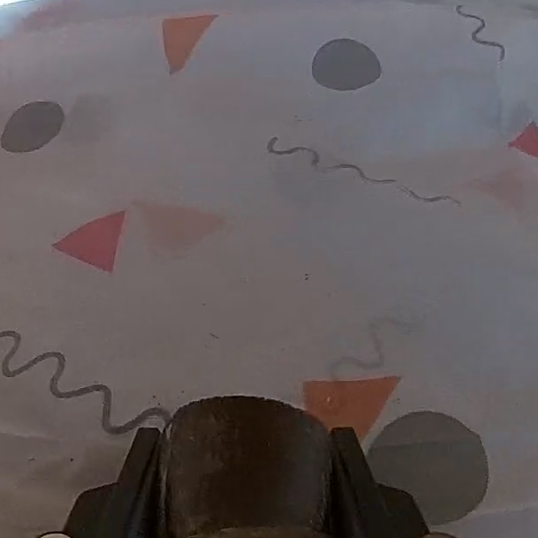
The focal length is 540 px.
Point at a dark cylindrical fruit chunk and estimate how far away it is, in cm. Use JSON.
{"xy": [246, 478], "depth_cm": 9.2}
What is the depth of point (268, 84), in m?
0.22
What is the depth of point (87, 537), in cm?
8.2
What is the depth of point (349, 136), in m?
0.20
